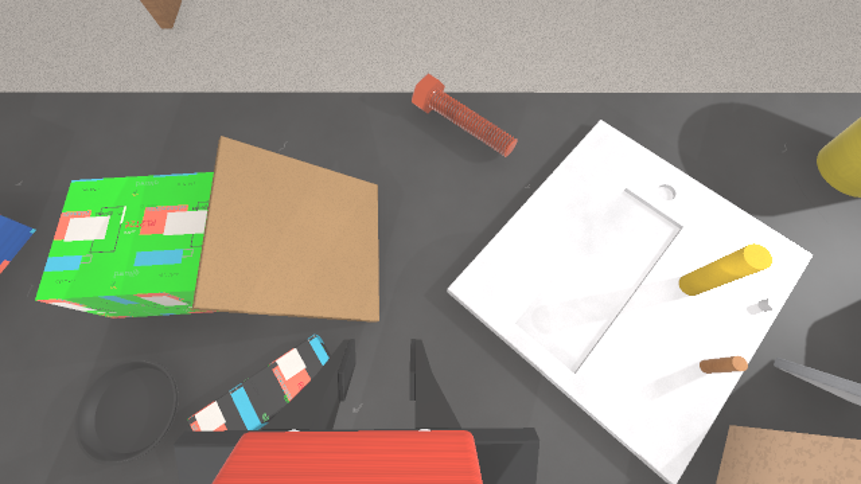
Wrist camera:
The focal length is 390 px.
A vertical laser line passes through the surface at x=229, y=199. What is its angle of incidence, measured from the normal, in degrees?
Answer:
Approximately 40°.
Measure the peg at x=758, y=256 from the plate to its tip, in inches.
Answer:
Approximately 2.3 in.
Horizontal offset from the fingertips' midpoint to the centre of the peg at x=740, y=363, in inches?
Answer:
Approximately 7.4 in.
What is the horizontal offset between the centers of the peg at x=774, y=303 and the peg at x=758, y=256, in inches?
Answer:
Approximately 1.8 in.
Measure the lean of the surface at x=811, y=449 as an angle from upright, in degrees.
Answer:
Approximately 0°.
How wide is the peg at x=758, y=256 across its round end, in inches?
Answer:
Approximately 0.6 in.
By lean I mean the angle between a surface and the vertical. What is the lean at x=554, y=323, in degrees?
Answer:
Approximately 90°.
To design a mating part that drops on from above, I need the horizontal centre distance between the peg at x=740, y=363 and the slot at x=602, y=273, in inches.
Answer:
Approximately 3.1 in.
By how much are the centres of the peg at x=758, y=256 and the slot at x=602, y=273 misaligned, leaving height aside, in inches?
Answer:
Approximately 2.2 in.
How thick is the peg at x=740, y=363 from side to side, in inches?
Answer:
Approximately 0.3 in.
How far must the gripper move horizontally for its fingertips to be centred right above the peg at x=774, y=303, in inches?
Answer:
Approximately 9.3 in.
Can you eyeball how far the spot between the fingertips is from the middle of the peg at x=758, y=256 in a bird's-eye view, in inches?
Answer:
Approximately 7.7 in.
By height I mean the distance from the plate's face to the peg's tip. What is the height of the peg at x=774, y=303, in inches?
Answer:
Approximately 0.3 in.
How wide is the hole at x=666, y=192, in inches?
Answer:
Approximately 0.5 in.
